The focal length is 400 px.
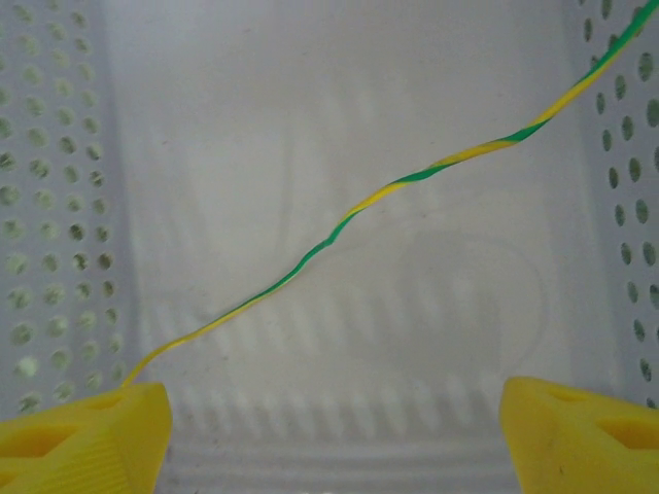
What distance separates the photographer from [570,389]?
8.3cm

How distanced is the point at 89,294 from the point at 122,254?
3.0 cm

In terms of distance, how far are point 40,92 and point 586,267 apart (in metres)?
0.261

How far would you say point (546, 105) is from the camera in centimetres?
17.4

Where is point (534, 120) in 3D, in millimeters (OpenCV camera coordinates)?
(89, -55, 174)

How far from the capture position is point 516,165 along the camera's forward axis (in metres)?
0.178

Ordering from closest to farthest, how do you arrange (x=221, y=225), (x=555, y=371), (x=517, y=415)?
(x=517, y=415), (x=555, y=371), (x=221, y=225)

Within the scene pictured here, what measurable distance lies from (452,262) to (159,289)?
0.517 feet

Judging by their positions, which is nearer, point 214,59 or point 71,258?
point 71,258

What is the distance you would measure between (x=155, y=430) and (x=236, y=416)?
132 mm

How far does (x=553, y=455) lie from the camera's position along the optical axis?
74mm

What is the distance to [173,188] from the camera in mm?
222

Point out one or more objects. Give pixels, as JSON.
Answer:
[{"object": "green-yellow striped cable", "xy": [381, 196]}]

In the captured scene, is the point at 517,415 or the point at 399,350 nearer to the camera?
the point at 517,415

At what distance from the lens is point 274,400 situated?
0.676 feet

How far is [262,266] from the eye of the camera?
209mm

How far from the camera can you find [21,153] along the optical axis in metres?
0.176

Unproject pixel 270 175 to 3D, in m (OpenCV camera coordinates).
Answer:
(-0.031, -0.037, 0.208)
